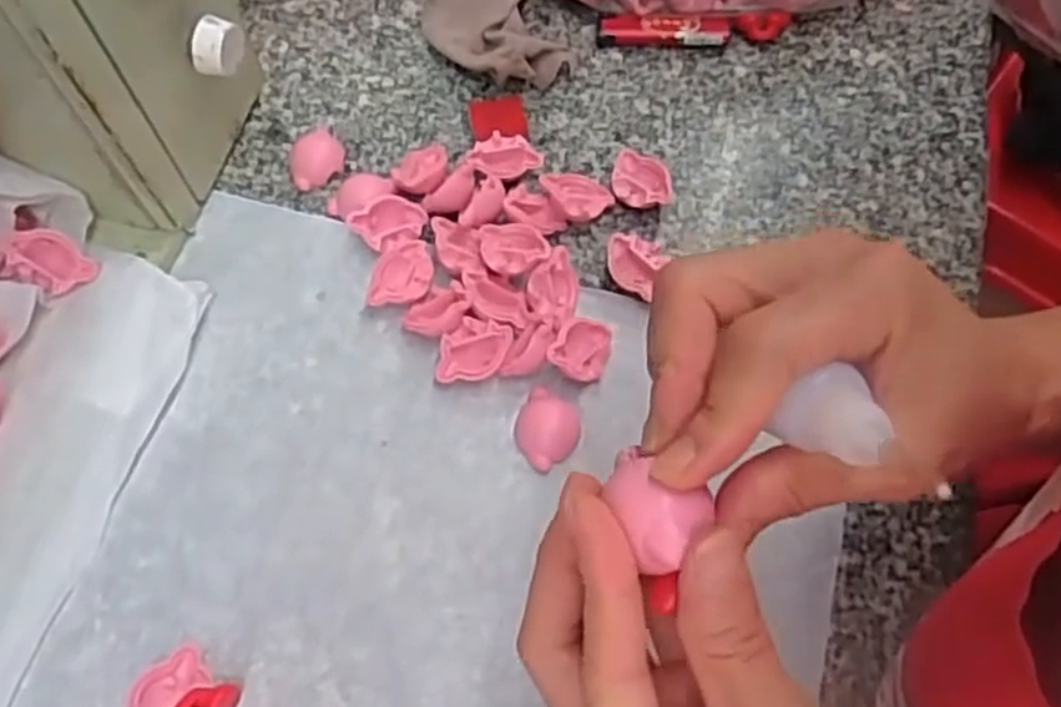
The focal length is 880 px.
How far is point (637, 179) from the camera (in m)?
0.45
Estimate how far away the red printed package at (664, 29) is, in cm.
50.4
